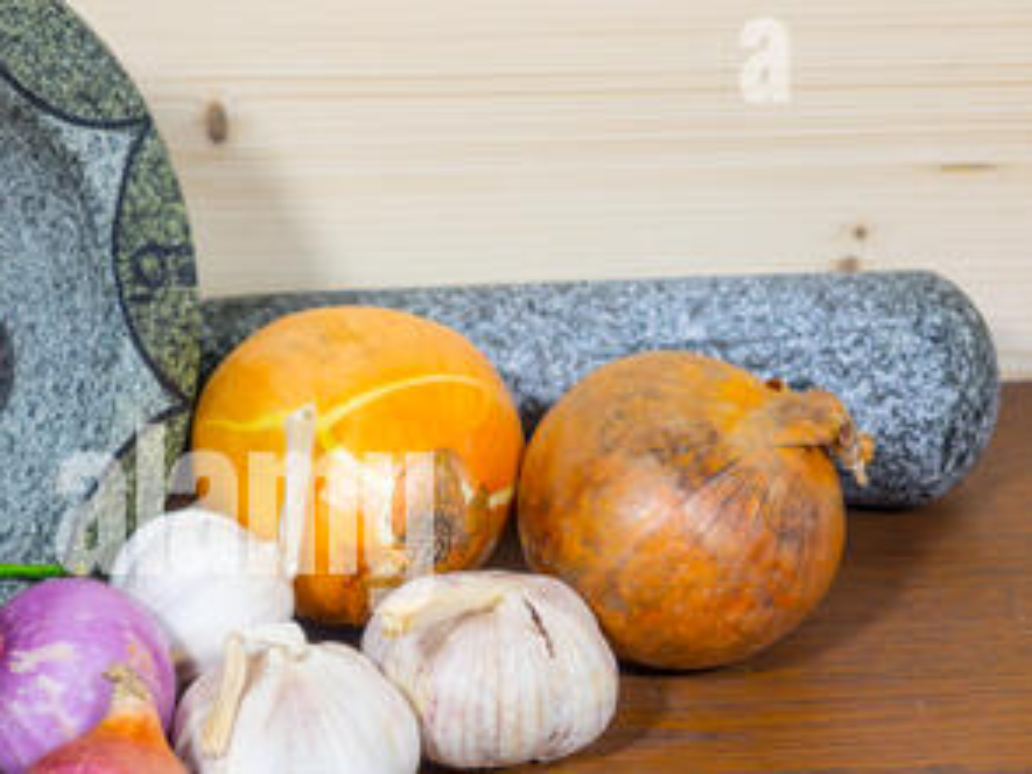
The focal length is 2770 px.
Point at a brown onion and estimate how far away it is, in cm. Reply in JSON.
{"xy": [690, 506], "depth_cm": 53.9}
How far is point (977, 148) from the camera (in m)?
0.701
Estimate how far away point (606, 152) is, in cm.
68.8
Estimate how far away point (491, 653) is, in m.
0.514
